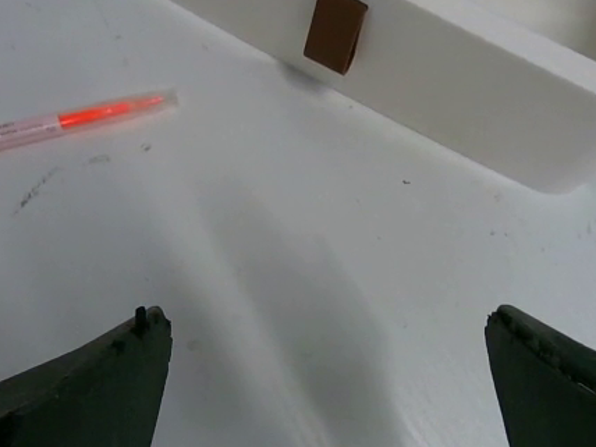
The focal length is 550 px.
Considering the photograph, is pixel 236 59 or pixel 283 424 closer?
pixel 283 424

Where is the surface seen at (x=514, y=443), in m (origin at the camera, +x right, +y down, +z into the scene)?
(0.050, 0.051, 0.123)

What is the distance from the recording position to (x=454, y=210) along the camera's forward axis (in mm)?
252

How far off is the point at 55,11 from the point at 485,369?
0.261m

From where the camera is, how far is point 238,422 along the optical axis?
0.216 m

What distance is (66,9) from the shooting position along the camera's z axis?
0.898 ft

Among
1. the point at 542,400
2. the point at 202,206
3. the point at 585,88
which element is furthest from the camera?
the point at 202,206

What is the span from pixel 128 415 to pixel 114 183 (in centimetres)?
14.7

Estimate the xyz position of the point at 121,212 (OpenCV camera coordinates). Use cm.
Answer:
(-7.6, -0.5, 24.2)

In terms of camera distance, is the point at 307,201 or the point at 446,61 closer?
the point at 446,61

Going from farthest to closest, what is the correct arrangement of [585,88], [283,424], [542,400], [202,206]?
[202,206]
[283,424]
[585,88]
[542,400]

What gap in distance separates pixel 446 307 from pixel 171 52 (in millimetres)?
177

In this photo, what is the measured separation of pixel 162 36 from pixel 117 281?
0.402 feet

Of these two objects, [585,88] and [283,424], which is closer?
[585,88]

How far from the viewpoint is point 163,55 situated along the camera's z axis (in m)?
0.269

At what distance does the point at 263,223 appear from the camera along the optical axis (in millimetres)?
244

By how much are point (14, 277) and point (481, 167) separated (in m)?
0.212

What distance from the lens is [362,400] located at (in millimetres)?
222

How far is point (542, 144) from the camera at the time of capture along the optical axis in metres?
0.227

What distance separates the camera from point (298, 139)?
0.849ft

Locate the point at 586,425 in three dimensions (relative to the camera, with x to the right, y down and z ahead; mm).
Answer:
(48, 34, 87)

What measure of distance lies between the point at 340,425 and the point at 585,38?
0.766 feet

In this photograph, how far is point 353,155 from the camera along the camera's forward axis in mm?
258
